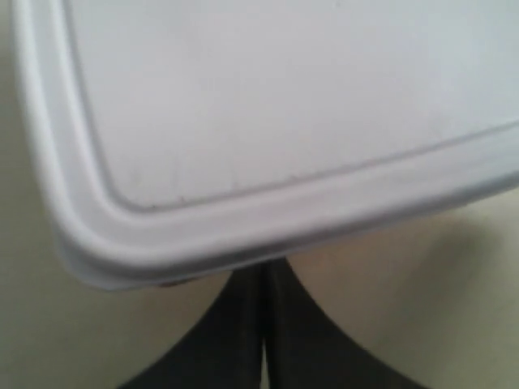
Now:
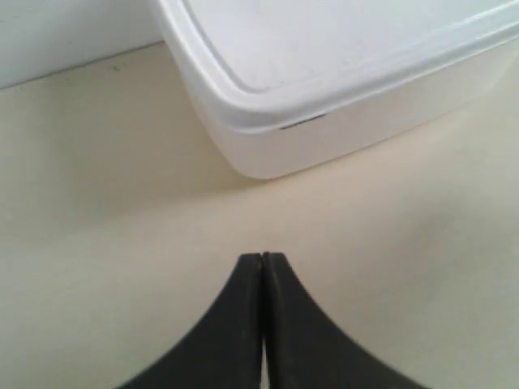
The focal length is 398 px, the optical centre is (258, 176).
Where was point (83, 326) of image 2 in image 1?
out of view
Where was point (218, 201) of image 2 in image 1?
out of view
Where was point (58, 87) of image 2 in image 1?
out of view
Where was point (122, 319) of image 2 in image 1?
out of view
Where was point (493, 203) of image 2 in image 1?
out of view
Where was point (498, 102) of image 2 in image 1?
out of view
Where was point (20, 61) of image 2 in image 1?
out of view
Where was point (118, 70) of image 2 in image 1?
out of view
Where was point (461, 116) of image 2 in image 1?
out of view
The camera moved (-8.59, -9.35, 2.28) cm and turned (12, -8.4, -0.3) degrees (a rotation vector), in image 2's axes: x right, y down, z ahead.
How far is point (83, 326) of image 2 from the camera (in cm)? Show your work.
Same point in image 1: out of view, so can't triangulate
Estimated depth ≈ 18.2 cm
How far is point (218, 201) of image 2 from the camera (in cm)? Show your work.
Same point in image 1: out of view, so can't triangulate
Estimated depth ≈ 21.2 cm
